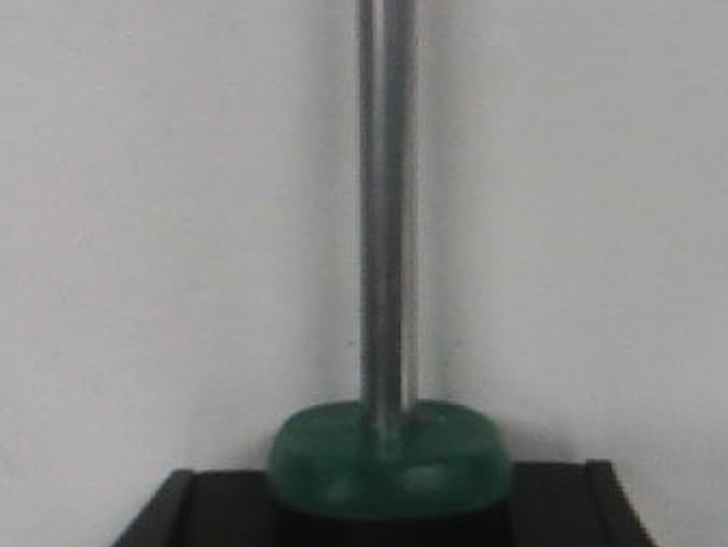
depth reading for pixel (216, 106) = 11.2 centimeters
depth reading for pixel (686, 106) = 11.1 centimeters
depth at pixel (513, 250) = 11.4 centimeters
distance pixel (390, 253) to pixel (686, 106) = 3.5 centimeters
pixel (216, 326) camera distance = 11.7 centimeters
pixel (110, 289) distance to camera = 11.6 centimeters
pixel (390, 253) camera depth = 10.8 centimeters
